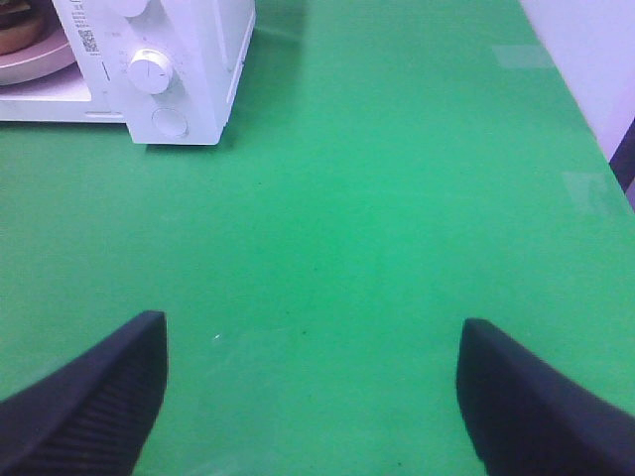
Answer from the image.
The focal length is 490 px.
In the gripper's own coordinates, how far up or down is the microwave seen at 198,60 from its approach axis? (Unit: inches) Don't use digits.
two inches up
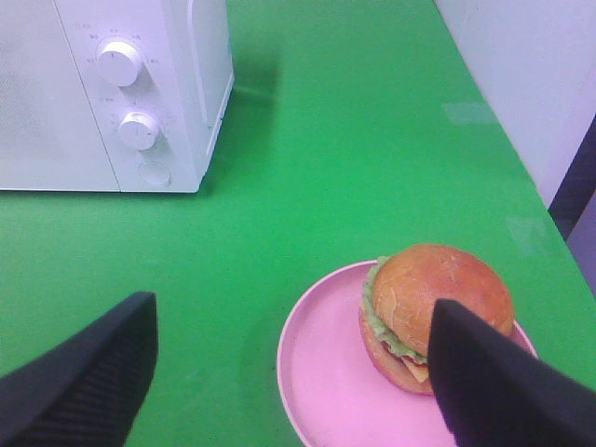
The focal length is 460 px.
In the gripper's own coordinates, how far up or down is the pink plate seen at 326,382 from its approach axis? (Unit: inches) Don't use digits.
eight inches down
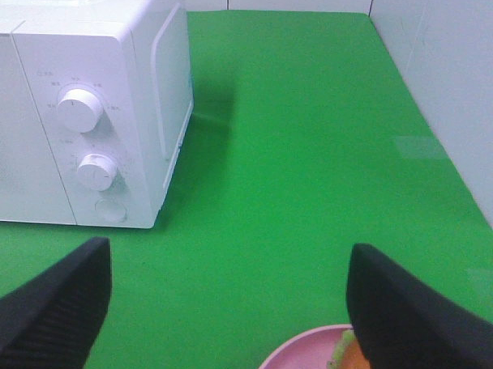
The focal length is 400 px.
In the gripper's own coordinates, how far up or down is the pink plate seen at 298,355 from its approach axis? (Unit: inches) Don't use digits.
eight inches down
